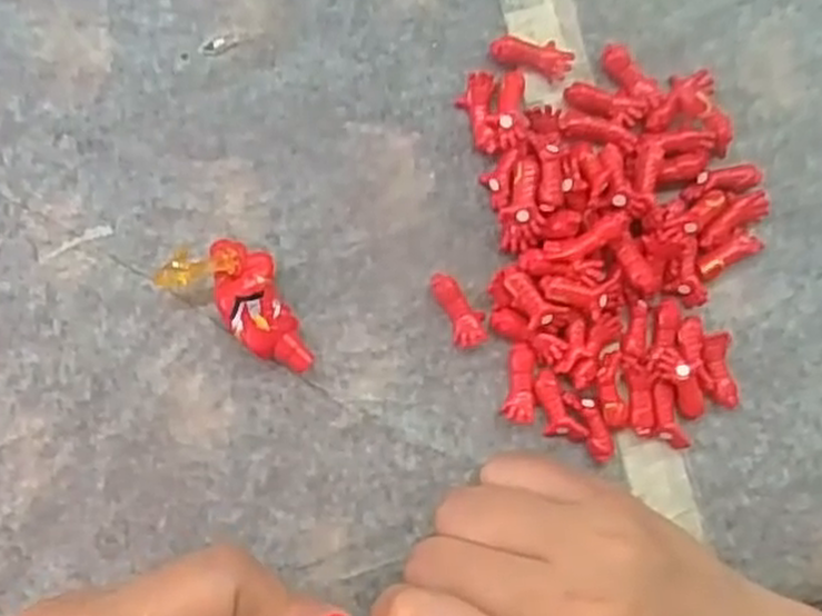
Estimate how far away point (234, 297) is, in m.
0.239
